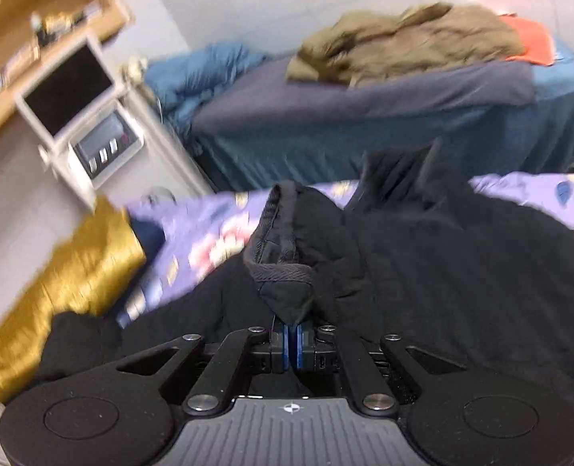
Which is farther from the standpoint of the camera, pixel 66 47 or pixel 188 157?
pixel 188 157

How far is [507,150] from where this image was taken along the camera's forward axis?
517 millimetres

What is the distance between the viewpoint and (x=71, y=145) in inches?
31.21

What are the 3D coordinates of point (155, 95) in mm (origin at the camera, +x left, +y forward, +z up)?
(593, 1184, 634)

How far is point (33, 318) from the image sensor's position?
0.44 m

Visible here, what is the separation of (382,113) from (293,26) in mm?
1081

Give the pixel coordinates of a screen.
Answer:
[77, 116]

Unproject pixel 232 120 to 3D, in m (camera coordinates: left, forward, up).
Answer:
(0.193, 1.019, 0.404)

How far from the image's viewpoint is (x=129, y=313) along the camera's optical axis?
19.34 inches

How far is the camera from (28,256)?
0.91 m

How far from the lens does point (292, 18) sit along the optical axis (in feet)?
4.22

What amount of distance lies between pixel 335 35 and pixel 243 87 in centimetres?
56.9

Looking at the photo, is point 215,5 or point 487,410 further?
point 215,5

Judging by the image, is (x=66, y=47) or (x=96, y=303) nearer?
(x=96, y=303)

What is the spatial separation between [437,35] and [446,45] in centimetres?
3.7

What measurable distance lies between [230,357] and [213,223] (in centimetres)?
50.6

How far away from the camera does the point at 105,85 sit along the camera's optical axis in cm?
82.6

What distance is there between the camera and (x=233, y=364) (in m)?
0.07

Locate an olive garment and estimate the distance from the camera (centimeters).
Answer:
[409,40], 55.1 centimeters

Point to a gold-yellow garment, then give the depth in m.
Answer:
(61,288), 0.465 m
